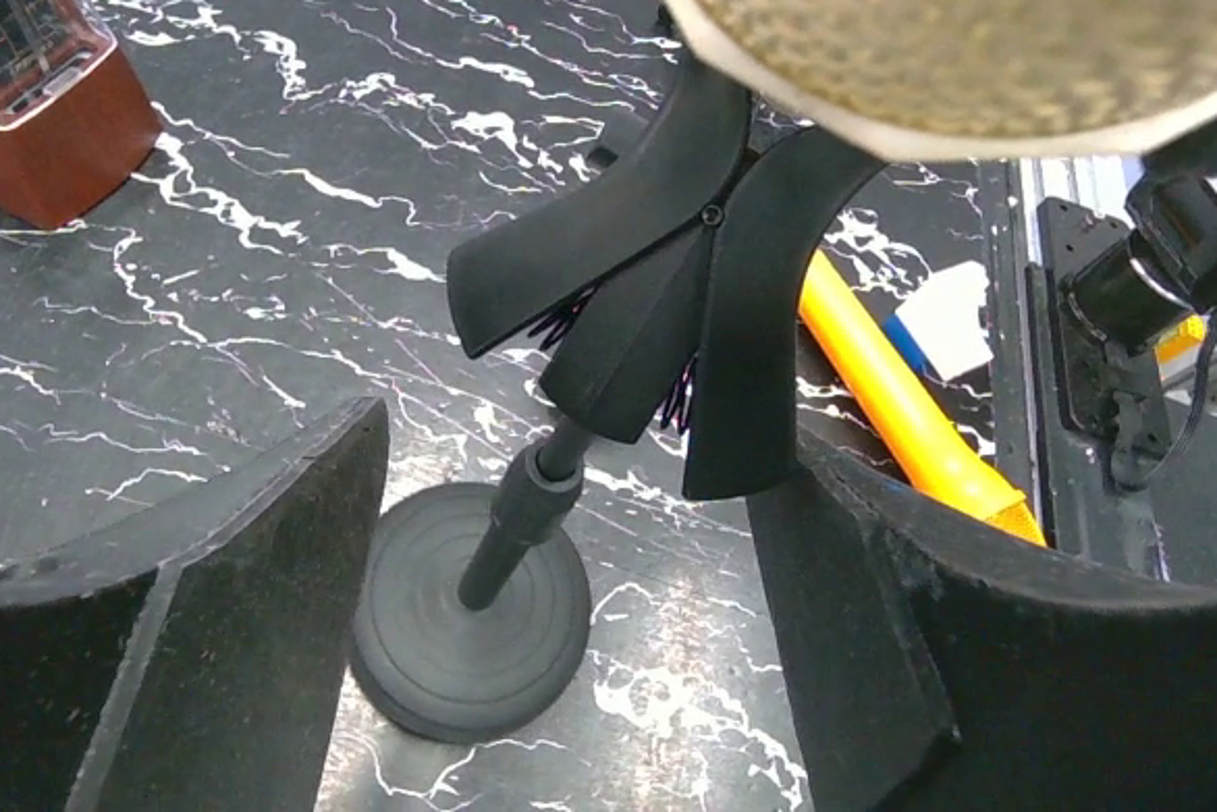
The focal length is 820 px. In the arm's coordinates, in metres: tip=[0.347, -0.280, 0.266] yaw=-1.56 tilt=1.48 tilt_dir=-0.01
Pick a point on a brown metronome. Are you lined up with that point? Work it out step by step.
Brown metronome: at (40, 121)
Going straight down, the gripper lands at: (562, 419)
Offset right in the image ≈ -0.224 m
Offset up in the image ≈ 0.227 m
Image right, in the arm's axes = (cos(yaw), sin(yaw)) = (cos(-1.56), sin(-1.56)) = (0.011, -1.000)
Image up, in the arm's axes = (-sin(yaw), cos(yaw)) = (1.000, 0.011)
Move = offset right × image right + offset up × image up = -0.224 × (0.011, -1.000) + 0.227 × (1.000, 0.011) = (0.225, 0.226) m
Target = tip + move = (0.347, -0.280) + (0.225, 0.226) = (0.572, -0.054) m
Distance to move = √(0.225² + 0.226²) = 0.319 m
Lined up (within 0.02 m)? 0.319 ≥ 0.02, so no
